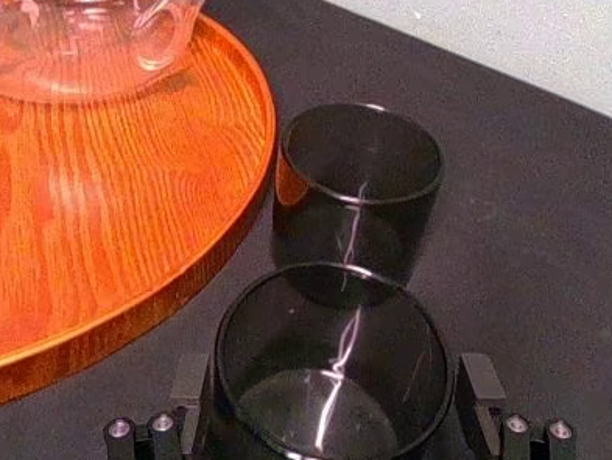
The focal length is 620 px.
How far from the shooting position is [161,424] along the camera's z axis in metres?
0.15

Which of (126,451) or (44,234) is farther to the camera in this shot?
(44,234)

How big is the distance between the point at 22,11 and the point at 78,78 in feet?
0.13

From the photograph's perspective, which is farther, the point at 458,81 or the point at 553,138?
the point at 458,81

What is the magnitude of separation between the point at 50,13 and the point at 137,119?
0.226 feet

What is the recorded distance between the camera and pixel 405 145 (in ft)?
0.88

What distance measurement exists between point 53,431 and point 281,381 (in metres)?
0.08

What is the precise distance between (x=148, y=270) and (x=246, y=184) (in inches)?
2.73

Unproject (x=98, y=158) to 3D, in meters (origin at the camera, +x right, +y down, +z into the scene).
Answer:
(-0.103, -0.036, 0.305)

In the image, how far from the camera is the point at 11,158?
298 millimetres

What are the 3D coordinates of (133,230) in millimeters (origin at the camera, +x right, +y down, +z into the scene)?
(-77, 0, 273)

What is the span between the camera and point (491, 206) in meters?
0.32

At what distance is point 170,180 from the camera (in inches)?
11.78

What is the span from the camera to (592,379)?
0.24 metres

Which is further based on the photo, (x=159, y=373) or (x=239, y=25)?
(x=239, y=25)

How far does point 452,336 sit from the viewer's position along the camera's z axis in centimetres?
25.3

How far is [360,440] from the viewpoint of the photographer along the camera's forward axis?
211mm
